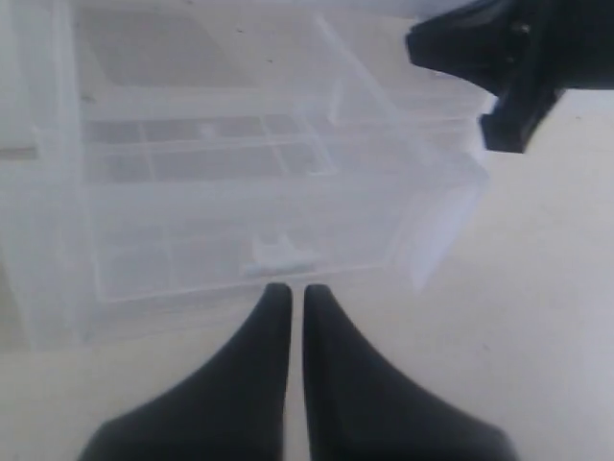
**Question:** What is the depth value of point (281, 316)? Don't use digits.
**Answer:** ninety-seven millimetres

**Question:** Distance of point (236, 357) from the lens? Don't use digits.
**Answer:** seventy-nine millimetres

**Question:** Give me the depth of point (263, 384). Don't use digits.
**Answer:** sixty-nine millimetres

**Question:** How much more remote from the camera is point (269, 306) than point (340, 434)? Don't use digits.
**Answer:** forty-seven millimetres

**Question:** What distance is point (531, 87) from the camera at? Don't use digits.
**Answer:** two hundred thirty millimetres

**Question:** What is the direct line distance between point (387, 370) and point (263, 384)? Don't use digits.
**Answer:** twenty millimetres

